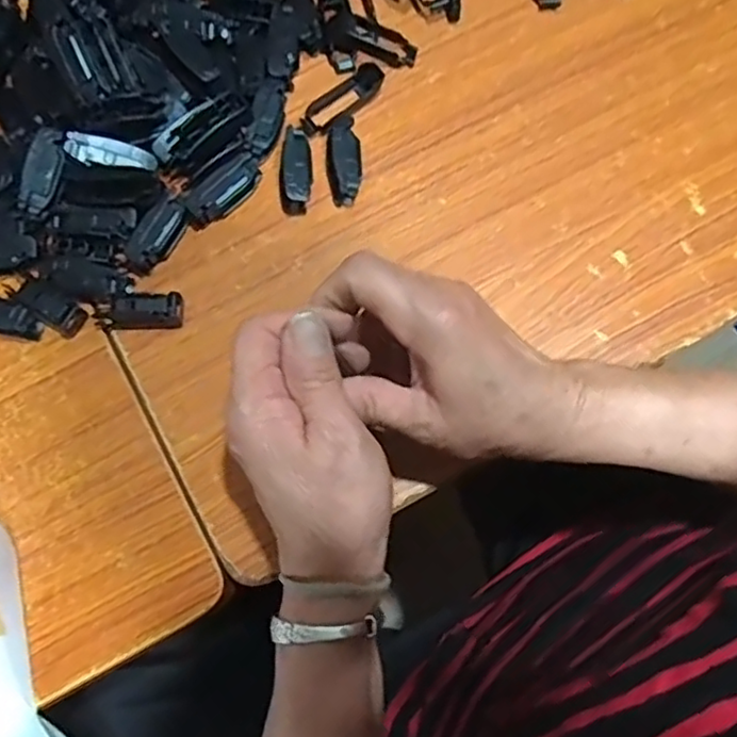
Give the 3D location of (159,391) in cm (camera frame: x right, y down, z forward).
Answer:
(-11.8, 1.4, 38.3)

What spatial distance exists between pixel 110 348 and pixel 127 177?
0.315 feet

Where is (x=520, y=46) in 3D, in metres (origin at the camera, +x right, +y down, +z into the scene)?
(0.094, -0.199, 0.430)

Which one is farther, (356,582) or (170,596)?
(170,596)

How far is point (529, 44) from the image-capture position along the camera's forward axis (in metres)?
0.430

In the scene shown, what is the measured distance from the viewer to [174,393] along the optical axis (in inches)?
15.06

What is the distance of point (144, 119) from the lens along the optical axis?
1.289 feet

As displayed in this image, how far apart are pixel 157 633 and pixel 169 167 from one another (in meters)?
0.264

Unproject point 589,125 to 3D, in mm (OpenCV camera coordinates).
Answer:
(134, -146, 415)

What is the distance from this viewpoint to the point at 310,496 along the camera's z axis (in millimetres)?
270

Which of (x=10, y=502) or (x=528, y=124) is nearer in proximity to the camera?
(x=10, y=502)

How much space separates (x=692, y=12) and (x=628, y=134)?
0.094 meters

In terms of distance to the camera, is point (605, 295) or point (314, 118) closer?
point (605, 295)

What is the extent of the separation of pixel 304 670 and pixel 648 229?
1.002 feet

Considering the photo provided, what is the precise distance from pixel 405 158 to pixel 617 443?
0.218m

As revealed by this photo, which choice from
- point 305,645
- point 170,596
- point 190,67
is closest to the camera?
point 305,645

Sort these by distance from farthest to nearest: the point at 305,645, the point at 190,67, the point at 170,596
the point at 190,67
the point at 170,596
the point at 305,645

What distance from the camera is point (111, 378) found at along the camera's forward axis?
38.4 cm

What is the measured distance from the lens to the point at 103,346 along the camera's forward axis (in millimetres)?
390

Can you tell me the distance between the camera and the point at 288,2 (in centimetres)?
43.1

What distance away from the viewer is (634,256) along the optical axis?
1.282 ft

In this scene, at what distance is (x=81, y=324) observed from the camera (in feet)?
1.294
